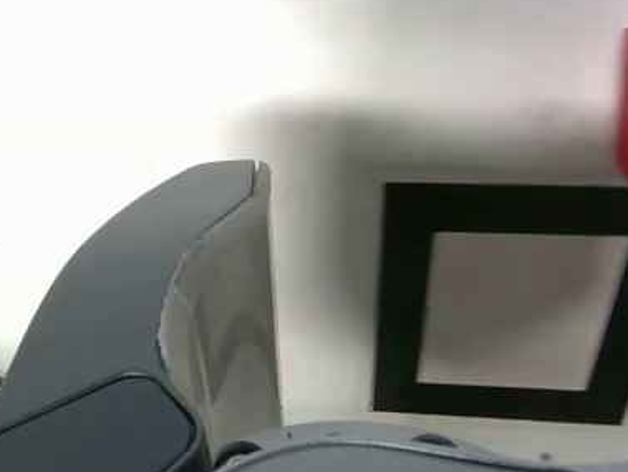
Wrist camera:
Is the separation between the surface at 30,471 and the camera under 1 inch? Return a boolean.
False
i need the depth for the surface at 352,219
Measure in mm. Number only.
218
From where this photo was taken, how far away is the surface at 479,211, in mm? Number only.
213
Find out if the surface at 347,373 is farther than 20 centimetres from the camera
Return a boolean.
True
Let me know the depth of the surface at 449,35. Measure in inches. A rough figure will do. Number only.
7
